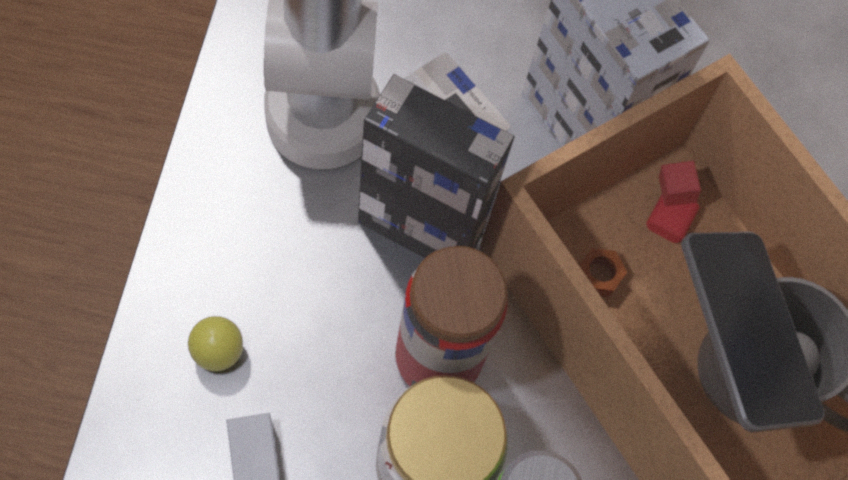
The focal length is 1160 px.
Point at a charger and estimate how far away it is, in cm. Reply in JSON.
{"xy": [672, 220], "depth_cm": 89.3}
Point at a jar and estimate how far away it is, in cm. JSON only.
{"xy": [450, 315], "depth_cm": 71.6}
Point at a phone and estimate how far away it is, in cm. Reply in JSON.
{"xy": [752, 331], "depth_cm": 77.7}
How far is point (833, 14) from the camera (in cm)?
100.2
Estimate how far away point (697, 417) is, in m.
0.86
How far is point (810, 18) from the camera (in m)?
1.00
